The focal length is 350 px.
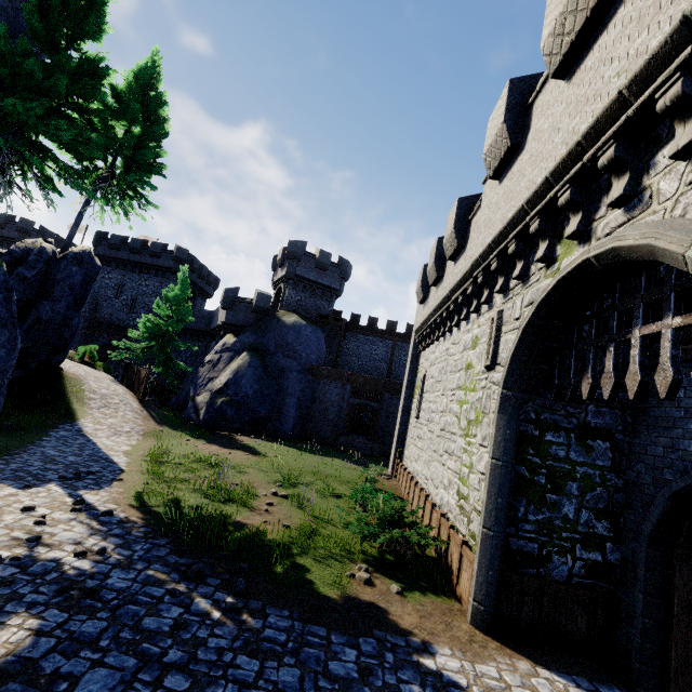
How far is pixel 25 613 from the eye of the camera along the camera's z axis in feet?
15.6

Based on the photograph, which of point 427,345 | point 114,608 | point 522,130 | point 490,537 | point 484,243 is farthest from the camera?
point 427,345

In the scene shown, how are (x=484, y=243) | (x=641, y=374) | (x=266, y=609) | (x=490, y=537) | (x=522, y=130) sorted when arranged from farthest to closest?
(x=484, y=243), (x=522, y=130), (x=490, y=537), (x=266, y=609), (x=641, y=374)

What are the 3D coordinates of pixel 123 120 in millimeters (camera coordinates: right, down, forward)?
(-11971, -12146, 18641)

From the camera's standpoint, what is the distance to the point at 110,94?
19.4m

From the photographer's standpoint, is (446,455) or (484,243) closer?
(484,243)

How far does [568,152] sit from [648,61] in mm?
1574

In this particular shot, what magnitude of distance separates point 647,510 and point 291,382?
22.9 meters

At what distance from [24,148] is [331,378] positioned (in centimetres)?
2104

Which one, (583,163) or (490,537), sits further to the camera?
(490,537)

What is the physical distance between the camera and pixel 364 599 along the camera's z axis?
6781mm

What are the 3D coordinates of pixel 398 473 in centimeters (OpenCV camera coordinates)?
(279, 676, 1842)

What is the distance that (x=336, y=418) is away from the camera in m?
27.5

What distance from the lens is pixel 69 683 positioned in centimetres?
389

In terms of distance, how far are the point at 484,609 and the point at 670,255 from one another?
21.8ft

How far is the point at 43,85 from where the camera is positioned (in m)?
12.8

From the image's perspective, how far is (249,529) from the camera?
814 centimetres

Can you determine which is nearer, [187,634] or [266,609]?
[187,634]

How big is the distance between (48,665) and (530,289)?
9530 millimetres

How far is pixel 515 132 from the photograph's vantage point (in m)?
8.22

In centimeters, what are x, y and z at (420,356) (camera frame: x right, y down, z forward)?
(426, 59, 1989)

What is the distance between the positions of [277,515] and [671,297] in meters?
10.3

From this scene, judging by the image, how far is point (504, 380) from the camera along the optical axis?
724cm
